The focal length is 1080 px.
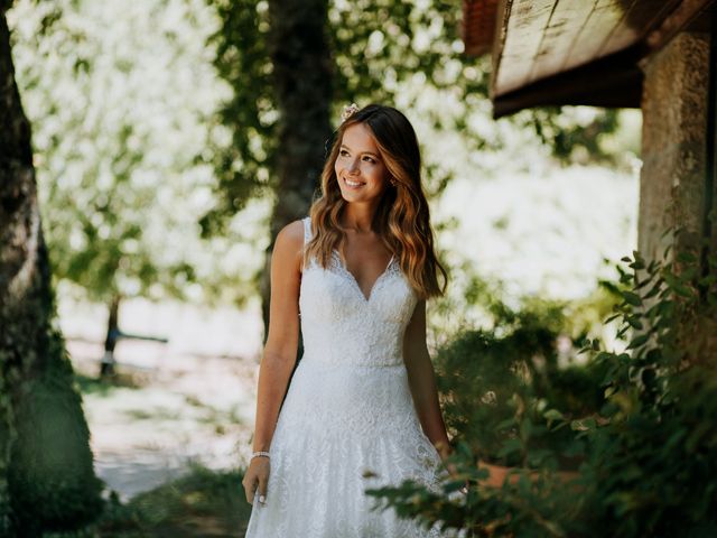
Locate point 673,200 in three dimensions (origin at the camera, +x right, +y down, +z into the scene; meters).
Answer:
(1.35, -0.29, 4.63)

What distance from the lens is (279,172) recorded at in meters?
8.28

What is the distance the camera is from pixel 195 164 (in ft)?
39.4

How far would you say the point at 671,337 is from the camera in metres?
2.81

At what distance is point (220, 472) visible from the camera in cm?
858

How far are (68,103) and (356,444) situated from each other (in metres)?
12.7

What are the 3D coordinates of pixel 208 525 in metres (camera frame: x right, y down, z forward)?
(-0.99, 1.69, 7.13)

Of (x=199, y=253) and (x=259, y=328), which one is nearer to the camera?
(x=199, y=253)

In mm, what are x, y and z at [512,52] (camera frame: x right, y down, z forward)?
(761, -1070, 5340)

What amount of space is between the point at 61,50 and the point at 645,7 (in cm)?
820

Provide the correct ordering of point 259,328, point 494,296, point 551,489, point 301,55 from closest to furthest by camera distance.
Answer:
1. point 551,489
2. point 301,55
3. point 494,296
4. point 259,328

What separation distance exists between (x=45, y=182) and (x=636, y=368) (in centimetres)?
1407

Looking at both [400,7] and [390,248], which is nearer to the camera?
[390,248]

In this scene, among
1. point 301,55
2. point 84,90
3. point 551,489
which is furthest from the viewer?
point 84,90

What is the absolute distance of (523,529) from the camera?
82.6 inches

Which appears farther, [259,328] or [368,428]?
[259,328]

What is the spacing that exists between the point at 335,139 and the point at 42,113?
39.7 ft

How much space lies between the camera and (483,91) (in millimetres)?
11461

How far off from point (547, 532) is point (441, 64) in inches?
388

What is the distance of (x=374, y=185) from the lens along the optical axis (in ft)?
11.6

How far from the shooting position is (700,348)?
2.89m

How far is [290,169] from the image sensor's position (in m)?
8.14

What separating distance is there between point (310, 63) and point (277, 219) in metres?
1.31
